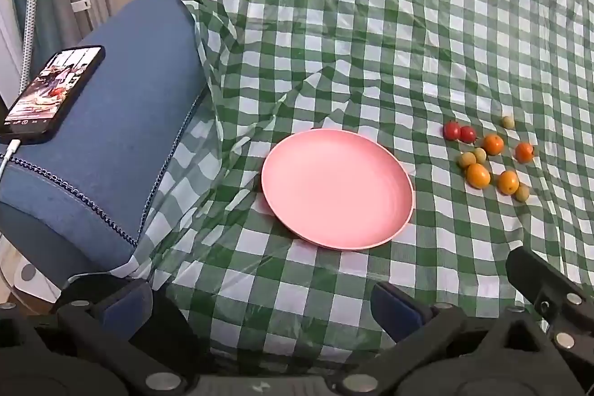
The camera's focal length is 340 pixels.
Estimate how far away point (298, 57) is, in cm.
60.1
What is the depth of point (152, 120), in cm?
36.6
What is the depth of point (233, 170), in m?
0.447
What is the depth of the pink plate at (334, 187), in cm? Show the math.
True size ~ 19.9 cm
Edges: (265, 160), (409, 219)
Size in pixels = sqrt((409 - 265)**2 + (219 - 160)**2) = 156 px
Depth = focal length * true size / size in pixels = 340 * 19.9 / 156 = 43.4 cm
